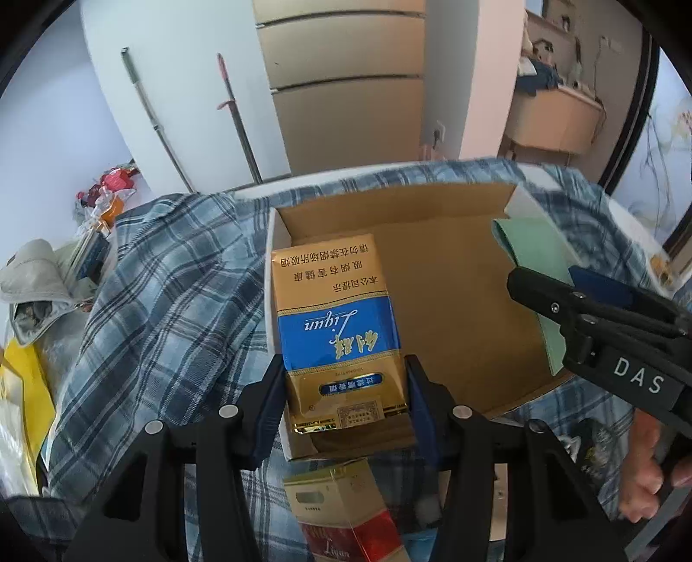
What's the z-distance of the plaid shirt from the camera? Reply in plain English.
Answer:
Approximately 16.6cm.
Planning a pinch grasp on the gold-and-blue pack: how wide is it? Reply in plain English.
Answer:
My estimate is 4.9cm.
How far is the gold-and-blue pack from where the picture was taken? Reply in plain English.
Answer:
I'd estimate 11.2cm.
